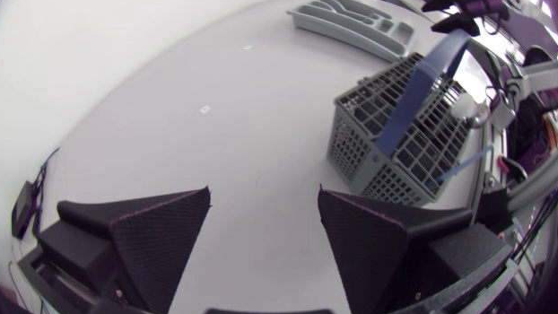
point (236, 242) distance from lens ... 254 mm.
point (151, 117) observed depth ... 384 mm.
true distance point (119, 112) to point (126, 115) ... 38 mm.
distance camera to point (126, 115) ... 401 mm.
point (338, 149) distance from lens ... 254 mm.
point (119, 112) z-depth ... 409 mm.
